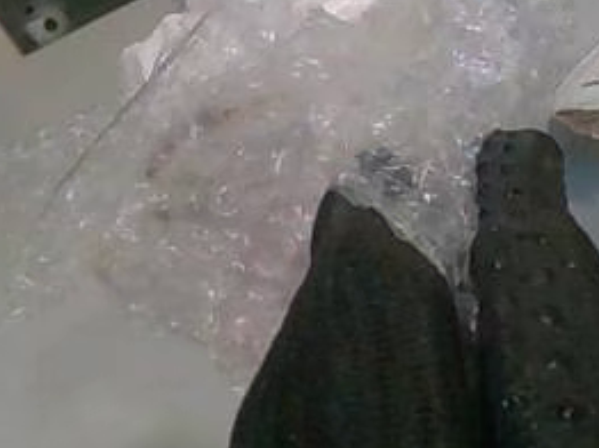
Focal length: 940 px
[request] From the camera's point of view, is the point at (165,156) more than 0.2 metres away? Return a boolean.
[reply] False
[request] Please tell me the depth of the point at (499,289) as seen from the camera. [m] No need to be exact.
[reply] 0.07 metres.
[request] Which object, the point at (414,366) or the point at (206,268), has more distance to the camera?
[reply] The point at (206,268).
